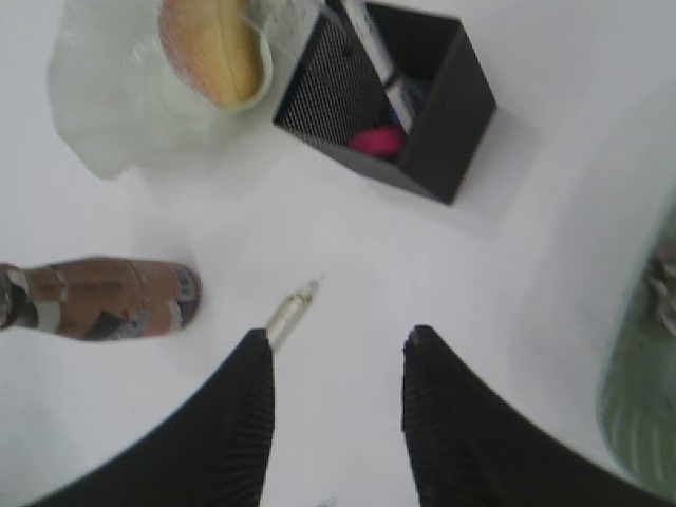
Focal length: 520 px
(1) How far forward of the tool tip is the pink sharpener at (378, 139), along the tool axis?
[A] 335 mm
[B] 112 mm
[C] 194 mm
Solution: [C] 194 mm
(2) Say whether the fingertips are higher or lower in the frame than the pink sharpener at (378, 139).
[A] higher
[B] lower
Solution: [B] lower
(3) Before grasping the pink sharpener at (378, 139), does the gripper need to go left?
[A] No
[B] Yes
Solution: [A] No
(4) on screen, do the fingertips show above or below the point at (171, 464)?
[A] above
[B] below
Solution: [A] above
